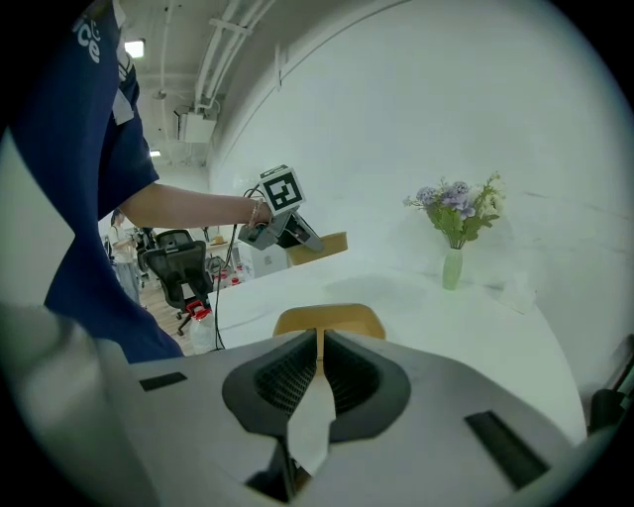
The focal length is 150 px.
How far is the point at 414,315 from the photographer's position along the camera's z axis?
304 mm

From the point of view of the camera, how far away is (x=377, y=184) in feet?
1.846

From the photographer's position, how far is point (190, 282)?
3.764 ft

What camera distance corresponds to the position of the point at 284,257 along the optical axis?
1169 millimetres

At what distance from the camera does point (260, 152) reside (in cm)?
120.9

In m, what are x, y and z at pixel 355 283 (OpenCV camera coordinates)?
(0.121, 0.097, 0.497)

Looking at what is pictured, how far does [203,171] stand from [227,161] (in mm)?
3105

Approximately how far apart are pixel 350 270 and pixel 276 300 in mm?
325

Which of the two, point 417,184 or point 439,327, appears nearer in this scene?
point 439,327

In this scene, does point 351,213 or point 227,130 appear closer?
point 351,213

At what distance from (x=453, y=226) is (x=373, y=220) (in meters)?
0.328

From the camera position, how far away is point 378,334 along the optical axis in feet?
0.728

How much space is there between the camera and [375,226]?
615mm

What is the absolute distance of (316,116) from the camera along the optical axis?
67.7 cm

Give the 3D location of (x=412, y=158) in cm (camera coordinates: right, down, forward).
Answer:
(34.0, -35.3, 43.9)

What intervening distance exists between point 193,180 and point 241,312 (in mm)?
5692

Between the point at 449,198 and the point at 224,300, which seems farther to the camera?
the point at 224,300
